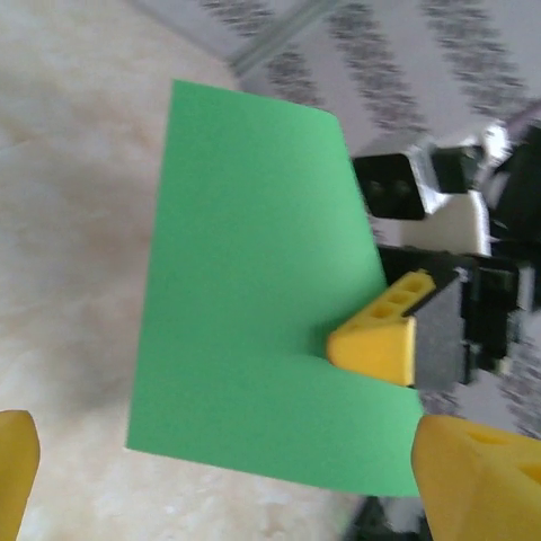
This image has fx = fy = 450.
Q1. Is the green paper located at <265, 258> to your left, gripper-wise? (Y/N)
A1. N

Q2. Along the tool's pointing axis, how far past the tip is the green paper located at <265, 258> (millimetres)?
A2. The approach depth from the fingertips to the green paper located at <265, 258> is about 116 mm.

